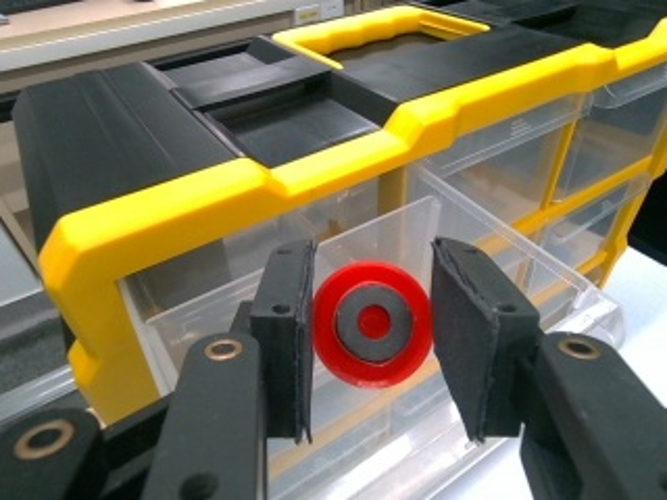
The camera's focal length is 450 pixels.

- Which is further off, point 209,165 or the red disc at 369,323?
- point 209,165
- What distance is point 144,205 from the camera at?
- 13.5cm
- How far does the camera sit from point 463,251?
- 9.8cm
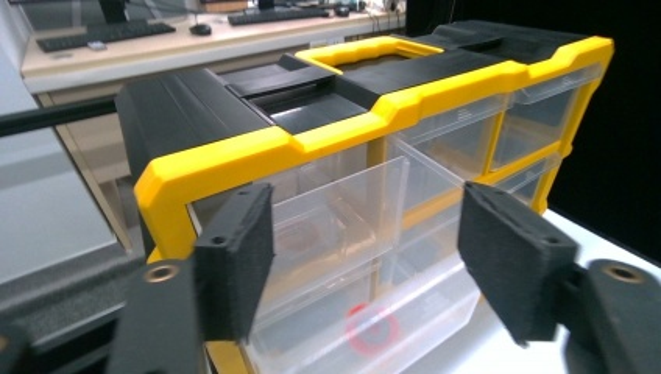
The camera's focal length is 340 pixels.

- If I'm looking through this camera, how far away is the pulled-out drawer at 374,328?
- 15.0cm
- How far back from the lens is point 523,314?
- 7.5cm
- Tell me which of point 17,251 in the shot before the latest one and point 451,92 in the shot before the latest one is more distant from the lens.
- point 17,251 in the shot before the latest one
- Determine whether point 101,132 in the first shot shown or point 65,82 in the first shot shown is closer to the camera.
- point 101,132 in the first shot shown
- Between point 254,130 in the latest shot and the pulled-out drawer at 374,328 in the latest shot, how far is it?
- 10.9cm
